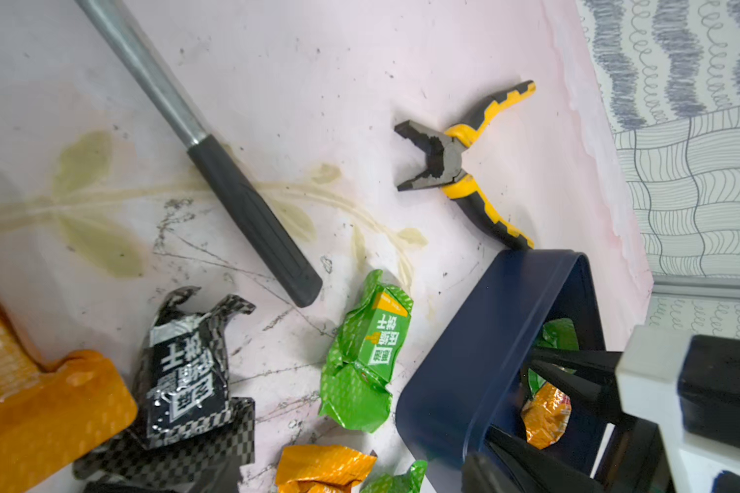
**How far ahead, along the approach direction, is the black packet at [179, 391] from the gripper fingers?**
29 millimetres

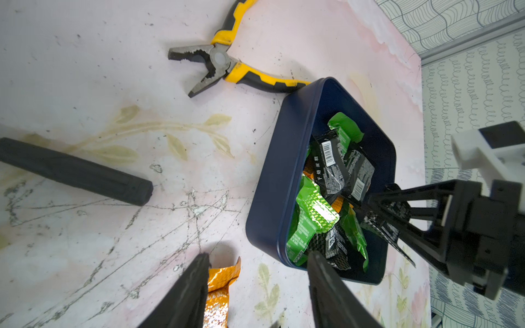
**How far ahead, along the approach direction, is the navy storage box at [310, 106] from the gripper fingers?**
126 millimetres

